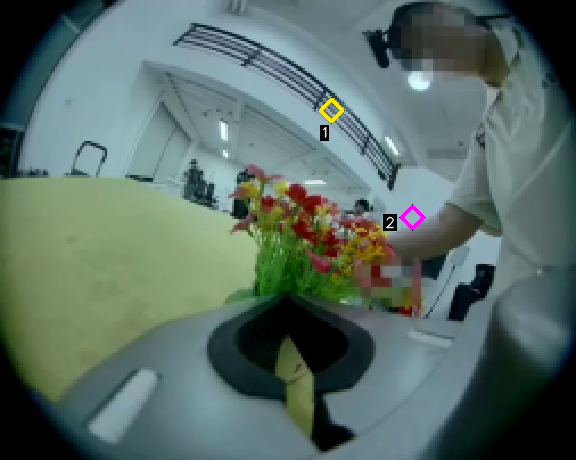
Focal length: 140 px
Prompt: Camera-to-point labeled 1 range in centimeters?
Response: That's 223cm.

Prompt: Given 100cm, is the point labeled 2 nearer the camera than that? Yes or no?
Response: No

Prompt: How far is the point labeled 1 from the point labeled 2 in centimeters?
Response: The distance is about 309cm.

